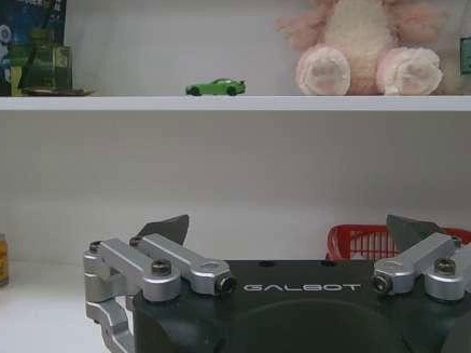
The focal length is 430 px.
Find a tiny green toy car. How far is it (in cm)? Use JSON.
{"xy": [223, 86], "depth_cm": 57.3}
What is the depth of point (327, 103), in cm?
52.9
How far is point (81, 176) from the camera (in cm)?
85.5
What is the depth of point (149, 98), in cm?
56.7
